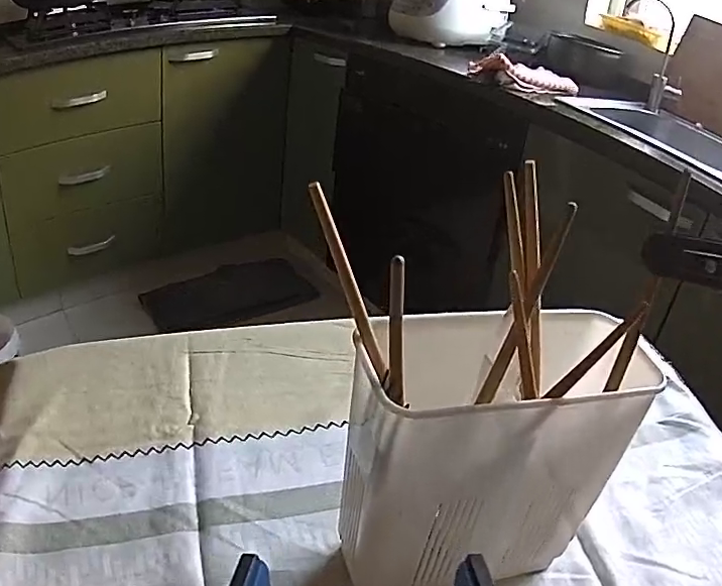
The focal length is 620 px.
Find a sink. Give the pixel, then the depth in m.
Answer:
[699, 135], 1.242 m

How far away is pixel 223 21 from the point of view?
64.03 inches

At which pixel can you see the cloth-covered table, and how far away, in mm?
(124, 569), 318 mm

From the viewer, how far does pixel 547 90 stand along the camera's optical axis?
1210 mm

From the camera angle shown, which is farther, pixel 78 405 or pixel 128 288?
pixel 128 288

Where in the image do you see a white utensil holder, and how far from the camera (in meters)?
(497, 488), 0.274 meters

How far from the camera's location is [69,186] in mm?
1557

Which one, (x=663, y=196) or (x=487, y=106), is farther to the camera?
(x=487, y=106)

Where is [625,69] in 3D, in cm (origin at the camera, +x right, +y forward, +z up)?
(68.3, 147.0, 62.2)

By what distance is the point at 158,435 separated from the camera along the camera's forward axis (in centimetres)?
41.5

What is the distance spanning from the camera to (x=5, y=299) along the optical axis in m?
1.590

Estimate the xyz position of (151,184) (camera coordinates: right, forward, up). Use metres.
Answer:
(-0.596, 1.715, 0.333)

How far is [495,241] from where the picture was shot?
131.1cm

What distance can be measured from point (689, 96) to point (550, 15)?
1.705 feet

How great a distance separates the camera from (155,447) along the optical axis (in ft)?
1.325

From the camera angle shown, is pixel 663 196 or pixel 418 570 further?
pixel 663 196

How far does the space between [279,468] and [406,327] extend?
0.170 meters

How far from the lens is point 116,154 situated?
1.600 m

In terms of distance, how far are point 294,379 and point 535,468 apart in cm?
24.9

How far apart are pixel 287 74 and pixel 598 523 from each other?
166.9 cm
